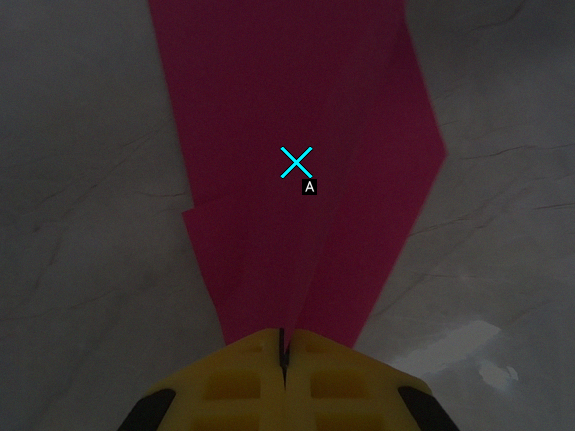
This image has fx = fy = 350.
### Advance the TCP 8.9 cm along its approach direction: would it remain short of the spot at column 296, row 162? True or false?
False.

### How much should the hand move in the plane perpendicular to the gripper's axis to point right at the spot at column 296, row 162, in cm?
Roughly 0.5 cm to the right and 3.4 cm up.

